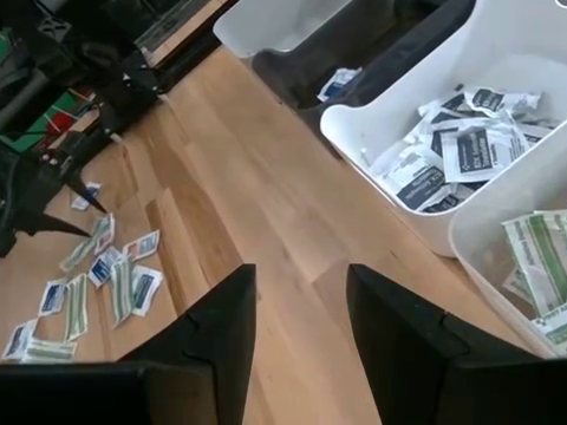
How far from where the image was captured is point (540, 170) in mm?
219

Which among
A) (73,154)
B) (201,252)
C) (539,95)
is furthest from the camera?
(73,154)

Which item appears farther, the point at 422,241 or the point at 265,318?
the point at 265,318

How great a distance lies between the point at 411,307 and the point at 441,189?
0.223m

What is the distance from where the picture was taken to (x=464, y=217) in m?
0.212

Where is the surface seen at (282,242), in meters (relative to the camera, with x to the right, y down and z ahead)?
(-0.001, 0.028, 0.362)

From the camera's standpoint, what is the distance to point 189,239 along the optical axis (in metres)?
0.427

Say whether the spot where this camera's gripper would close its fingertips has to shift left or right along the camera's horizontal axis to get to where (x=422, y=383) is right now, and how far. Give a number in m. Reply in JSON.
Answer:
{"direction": "right", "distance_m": 0.017}

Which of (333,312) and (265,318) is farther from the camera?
(265,318)

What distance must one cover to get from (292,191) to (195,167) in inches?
6.52

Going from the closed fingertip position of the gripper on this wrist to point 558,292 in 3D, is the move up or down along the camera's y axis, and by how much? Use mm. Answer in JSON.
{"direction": "down", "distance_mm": 26}

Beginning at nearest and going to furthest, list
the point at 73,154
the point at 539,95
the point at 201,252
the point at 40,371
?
the point at 40,371 → the point at 539,95 → the point at 201,252 → the point at 73,154

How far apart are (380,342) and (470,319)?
20.5 centimetres

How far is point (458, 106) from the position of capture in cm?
31.6

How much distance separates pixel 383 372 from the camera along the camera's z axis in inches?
3.19

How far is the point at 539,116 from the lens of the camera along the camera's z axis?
283mm

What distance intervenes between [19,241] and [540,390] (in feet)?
2.486

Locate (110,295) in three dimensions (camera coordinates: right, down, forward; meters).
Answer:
(-0.204, 0.098, 0.442)

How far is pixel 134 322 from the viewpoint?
1.316 feet

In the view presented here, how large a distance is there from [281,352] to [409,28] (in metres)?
0.365

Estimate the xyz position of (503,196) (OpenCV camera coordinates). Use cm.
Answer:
(12.3, -0.9, 21.7)

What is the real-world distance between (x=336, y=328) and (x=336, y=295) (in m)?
0.026

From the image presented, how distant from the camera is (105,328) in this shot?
41.8 cm

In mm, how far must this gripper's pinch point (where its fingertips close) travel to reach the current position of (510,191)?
166

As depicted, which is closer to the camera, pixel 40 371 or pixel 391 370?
pixel 40 371

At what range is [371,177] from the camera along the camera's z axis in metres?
0.255

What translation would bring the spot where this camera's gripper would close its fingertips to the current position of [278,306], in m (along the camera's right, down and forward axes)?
(-0.012, 0.063, 0.220)
